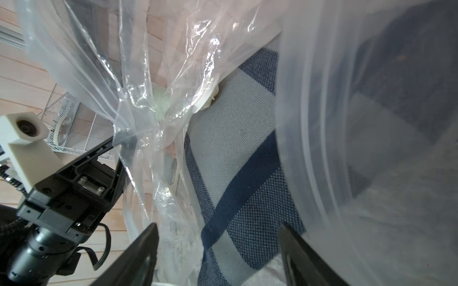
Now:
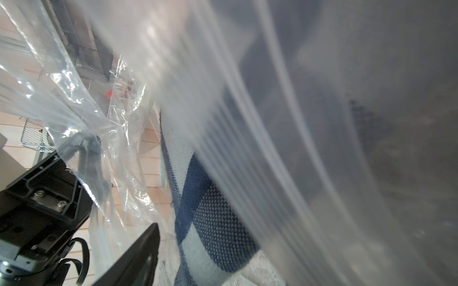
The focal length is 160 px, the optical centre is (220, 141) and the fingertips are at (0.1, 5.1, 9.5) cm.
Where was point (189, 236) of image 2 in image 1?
[221, 240]
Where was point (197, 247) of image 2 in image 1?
[229, 249]
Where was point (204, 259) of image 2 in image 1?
[235, 259]
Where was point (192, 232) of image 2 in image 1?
[224, 237]
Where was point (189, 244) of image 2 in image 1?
[221, 246]
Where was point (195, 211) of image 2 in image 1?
[229, 221]
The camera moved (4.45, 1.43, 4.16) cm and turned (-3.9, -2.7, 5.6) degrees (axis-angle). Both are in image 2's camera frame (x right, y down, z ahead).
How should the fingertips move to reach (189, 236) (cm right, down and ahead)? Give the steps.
Match in image 1: (221, 240)
Lens distortion: small
With the camera's turn undone = (221, 240) rotated by (3.9, 2.7, -5.6) degrees = (237, 225)
Parallax in x = 237 - 189 = 48 px
Pixels from centre = 237 - 220 = 17 px
Depth = (focal length × move right - pixels from centre × move ahead) / parallax = (160 × 4.45 - 17 × 4.16) / 48 = (712 - 70.72) / 48 = 641.28 / 48 = 13.4 cm
Right of the camera ≈ -2.6 cm
Down from the camera ≈ 7.4 cm
From the fingertips = (right, down, depth) - fingertips = (-2.6, 7.4, 13.4) - (0.1, 5.1, 9.5) = (-2.7, 2.3, 3.9) cm
Between the fingers? no
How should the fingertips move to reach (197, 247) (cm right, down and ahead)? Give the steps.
Match in image 1: (229, 249)
Lens distortion: small
With the camera's turn undone = (229, 249) rotated by (3.9, 2.7, -5.6) degrees = (246, 233)
Parallax in x = 246 - 197 = 49 px
Pixels from centre = 246 - 220 = 26 px
Depth = (focal length × move right - pixels from centre × move ahead) / parallax = (160 × 4.45 - 26 × 4.16) / 49 = (712 - 108.16) / 49 = 603.84 / 49 = 12.3 cm
Right of the camera ≈ -1.8 cm
Down from the camera ≈ 7.6 cm
From the fingertips = (right, down, depth) - fingertips = (-1.8, 7.6, 12.3) - (0.1, 5.1, 9.5) = (-1.9, 2.5, 2.8) cm
Between the fingers? no
